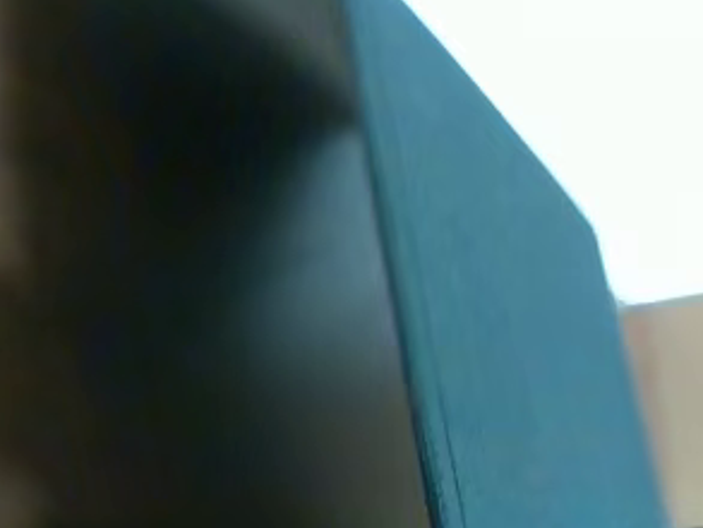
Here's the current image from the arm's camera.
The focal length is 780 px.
foreground pick, point 200,385 vs point 341,457: Point 200,385.
point 236,224 or point 113,289 nearer camera: Point 113,289.
point 202,6 observed depth: 23cm.
